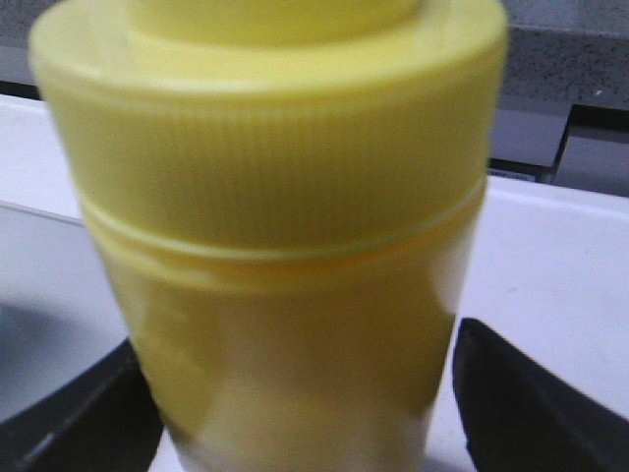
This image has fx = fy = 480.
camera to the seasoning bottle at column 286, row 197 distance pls approx. 0.066 meters
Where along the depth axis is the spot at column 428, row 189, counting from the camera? approx. 0.079 meters
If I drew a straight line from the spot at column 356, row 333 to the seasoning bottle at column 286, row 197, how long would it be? approx. 0.026 meters
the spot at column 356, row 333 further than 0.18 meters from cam no
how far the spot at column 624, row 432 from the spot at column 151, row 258 approx. 0.072 meters
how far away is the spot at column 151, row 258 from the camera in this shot approx. 0.073 meters
